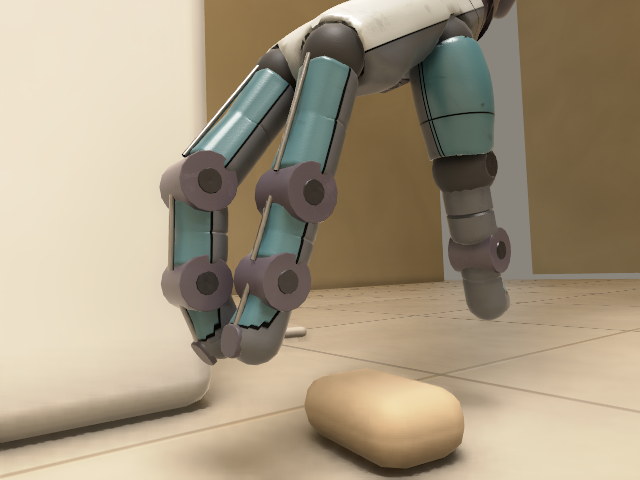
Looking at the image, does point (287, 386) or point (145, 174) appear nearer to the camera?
point (145, 174)

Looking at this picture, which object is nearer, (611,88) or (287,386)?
(287,386)

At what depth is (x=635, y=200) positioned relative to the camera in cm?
267.1

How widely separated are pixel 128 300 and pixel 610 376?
300 millimetres

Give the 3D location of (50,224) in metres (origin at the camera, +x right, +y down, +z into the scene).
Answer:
(-0.127, -0.007, 0.236)

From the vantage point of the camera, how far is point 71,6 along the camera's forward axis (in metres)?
0.25

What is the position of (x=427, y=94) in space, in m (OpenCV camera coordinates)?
(0.048, -0.065, 0.225)

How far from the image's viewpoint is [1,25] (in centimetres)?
22.9

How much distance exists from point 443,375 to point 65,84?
28.7 cm

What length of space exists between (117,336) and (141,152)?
0.10 m

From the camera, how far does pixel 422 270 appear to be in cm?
224.6

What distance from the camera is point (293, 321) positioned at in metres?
0.74

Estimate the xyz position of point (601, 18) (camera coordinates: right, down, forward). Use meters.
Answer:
(1.588, -1.250, 2.818)

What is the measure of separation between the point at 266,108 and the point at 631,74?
10.292 feet

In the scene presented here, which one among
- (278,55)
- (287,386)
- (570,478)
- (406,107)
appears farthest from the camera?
(406,107)

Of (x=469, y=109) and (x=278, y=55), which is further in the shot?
(x=469, y=109)

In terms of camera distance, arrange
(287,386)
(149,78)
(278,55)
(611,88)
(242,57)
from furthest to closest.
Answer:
1. (611,88)
2. (242,57)
3. (287,386)
4. (149,78)
5. (278,55)

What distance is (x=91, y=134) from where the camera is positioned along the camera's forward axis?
0.25m

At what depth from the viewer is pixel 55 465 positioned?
203 mm

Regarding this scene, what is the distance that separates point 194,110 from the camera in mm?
285

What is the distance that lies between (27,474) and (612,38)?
333.3 cm

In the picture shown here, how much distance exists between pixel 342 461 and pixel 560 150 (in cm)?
321.3

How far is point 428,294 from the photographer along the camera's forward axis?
1323 millimetres
